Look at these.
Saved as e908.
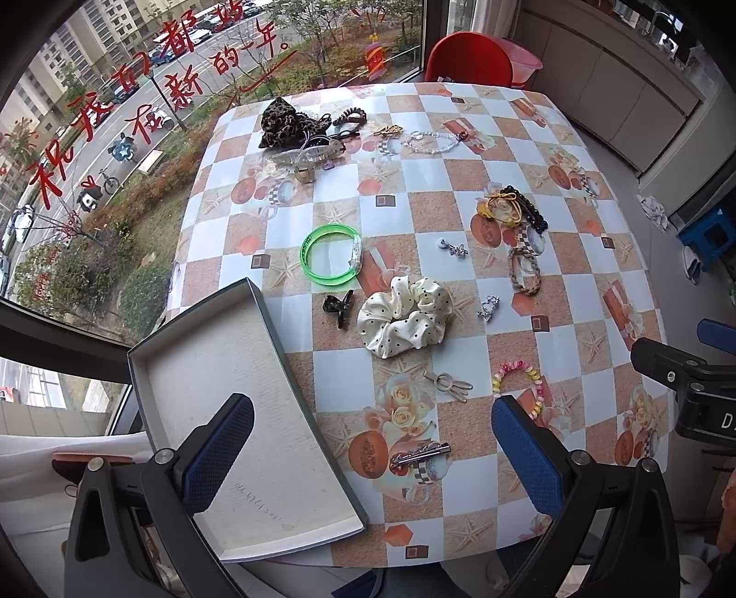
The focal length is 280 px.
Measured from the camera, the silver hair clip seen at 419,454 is 26 centimetres away.
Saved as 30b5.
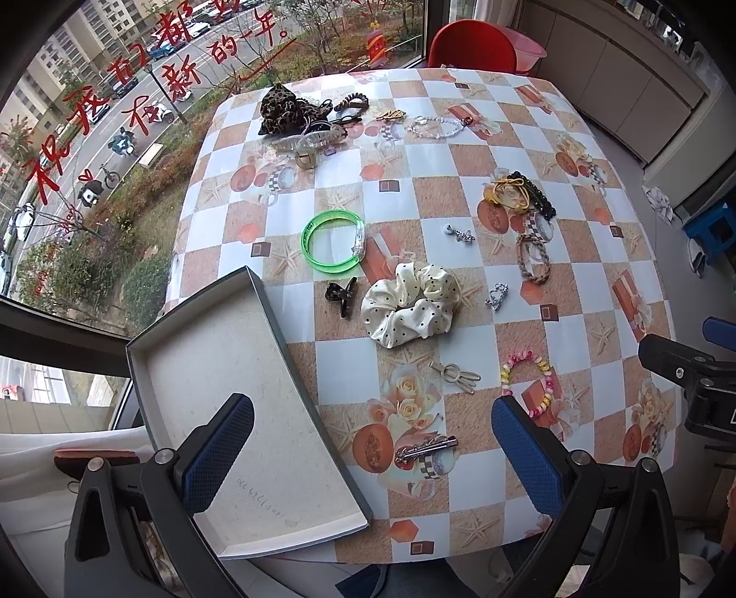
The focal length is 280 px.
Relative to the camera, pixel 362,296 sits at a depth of 30 centimetres.
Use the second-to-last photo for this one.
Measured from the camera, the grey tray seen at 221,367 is 29 centimetres away.
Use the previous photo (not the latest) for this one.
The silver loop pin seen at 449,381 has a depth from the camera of 29 centimetres.
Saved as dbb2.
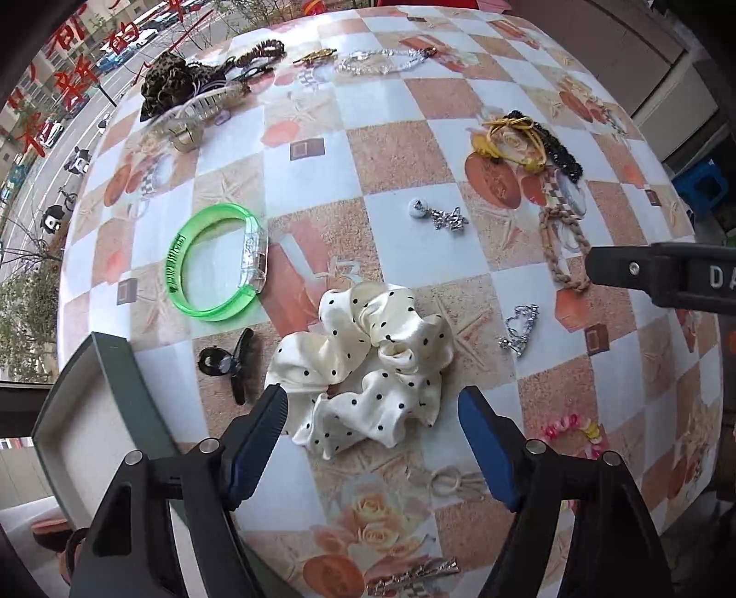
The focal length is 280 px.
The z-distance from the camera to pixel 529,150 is 18 centimetres.
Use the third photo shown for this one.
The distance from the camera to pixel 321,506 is 14 centimetres.
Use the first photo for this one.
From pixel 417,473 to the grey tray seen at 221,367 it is 25 centimetres.
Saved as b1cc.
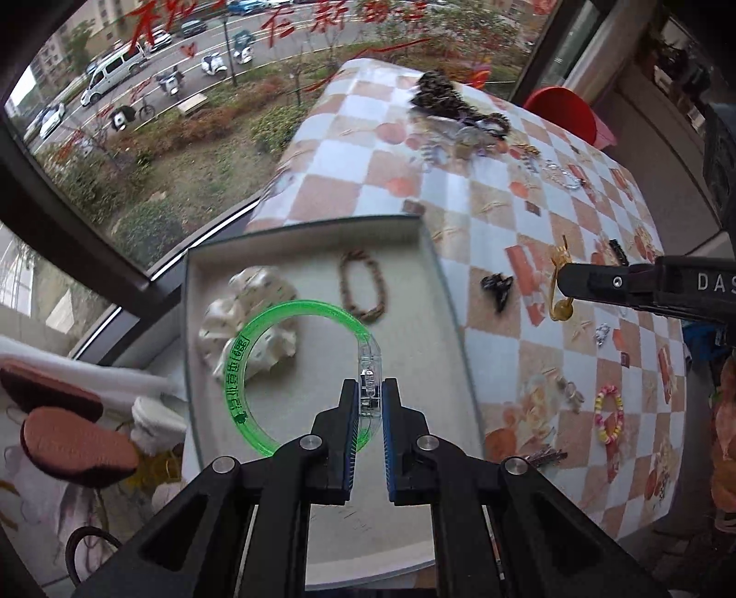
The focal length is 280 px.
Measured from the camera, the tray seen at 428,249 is 24 centimetres away.
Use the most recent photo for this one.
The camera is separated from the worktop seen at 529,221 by 31 centimetres.
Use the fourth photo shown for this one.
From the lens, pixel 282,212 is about 26 centimetres away.
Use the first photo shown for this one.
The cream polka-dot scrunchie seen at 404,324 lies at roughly 27 centimetres from the camera.
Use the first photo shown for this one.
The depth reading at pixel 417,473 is 26 centimetres.
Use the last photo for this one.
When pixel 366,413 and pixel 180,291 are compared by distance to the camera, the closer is pixel 366,413.
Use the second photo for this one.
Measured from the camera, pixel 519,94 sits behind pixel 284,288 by 7 centimetres.
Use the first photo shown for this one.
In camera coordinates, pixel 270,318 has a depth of 31 centimetres.
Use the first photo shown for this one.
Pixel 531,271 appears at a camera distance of 31 centimetres.
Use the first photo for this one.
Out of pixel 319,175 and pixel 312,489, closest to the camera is pixel 312,489.
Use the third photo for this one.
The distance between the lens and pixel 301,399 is 14 centimetres.
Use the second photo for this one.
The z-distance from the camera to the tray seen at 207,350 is 29 centimetres.
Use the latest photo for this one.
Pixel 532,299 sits 27 centimetres from the camera.
